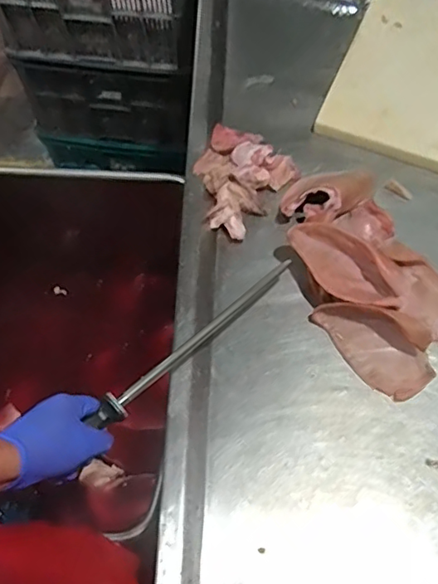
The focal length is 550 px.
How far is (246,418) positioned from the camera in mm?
688

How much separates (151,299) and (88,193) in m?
0.317

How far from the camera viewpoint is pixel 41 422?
1.754ft

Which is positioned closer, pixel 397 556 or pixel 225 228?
pixel 397 556

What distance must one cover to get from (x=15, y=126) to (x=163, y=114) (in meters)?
0.715

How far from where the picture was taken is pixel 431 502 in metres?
0.639

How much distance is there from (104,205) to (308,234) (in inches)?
28.48

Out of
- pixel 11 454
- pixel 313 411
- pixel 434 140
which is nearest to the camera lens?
pixel 11 454

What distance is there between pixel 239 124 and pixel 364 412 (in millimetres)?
500

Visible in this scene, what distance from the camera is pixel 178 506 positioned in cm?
62.8

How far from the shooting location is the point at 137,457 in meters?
1.101

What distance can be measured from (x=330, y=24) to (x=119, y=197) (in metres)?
0.596

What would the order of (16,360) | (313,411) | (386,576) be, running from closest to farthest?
(386,576) → (313,411) → (16,360)

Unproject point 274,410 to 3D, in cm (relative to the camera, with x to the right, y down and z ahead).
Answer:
(7.1, 15.3, 69.5)

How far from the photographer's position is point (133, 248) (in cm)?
133.1

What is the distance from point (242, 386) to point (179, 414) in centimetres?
9.3

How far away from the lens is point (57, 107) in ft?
5.345

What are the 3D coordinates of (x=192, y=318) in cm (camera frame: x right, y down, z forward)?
(-3.4, 3.7, 73.6)

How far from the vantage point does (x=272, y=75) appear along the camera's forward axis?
975 mm

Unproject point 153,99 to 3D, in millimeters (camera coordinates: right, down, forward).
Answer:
(-166, -494, 1528)

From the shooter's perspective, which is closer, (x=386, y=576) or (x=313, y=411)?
(x=386, y=576)

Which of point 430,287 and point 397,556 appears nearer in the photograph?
point 397,556

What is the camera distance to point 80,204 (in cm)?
142.1
